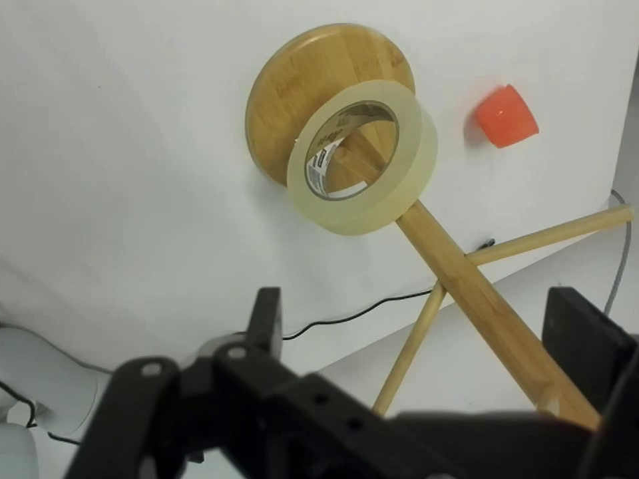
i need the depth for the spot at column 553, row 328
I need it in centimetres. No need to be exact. I'd estimate 15 cm.
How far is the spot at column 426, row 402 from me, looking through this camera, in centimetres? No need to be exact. 74 cm or so.
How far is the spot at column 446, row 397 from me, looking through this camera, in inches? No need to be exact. The camera is 29 in from the spot at column 446, row 397.
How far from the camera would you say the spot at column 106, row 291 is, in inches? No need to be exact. Somewhere near 20 in.
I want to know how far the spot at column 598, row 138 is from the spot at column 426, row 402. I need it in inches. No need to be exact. 17 in
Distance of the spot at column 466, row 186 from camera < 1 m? Yep
